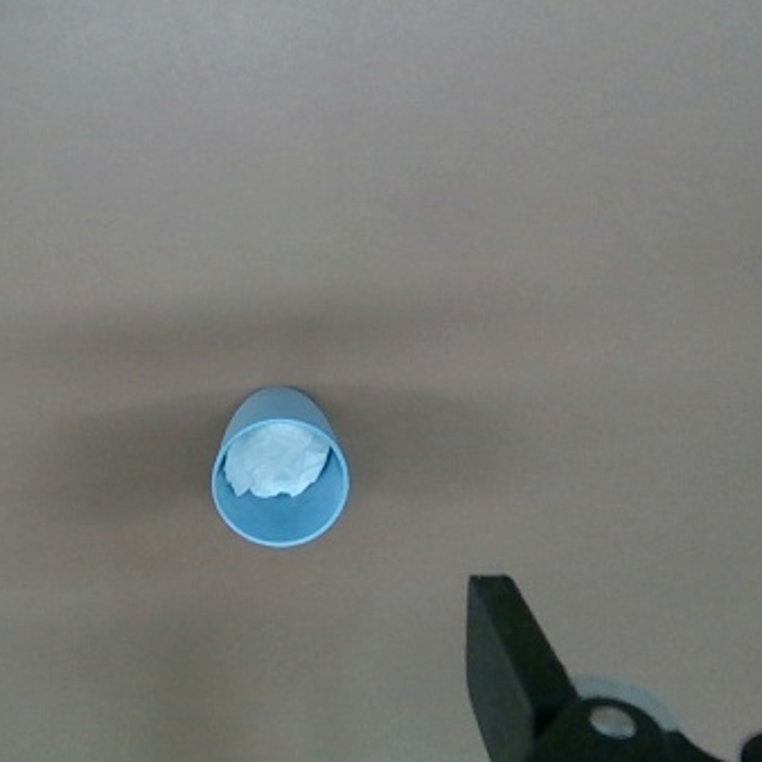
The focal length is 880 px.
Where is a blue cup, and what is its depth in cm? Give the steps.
Location: (285, 519)
Edge pixels: (215, 467), (346, 467)
Span in pixels = 346 - 215 = 131 px
Actual span ≈ 8.2 cm
Distance = focal length · actual span / span in pixels = 880 · 8.2 / 131 = 55.1 cm
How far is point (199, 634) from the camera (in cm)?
63.3
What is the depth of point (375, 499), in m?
0.616
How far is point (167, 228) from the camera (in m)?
0.582
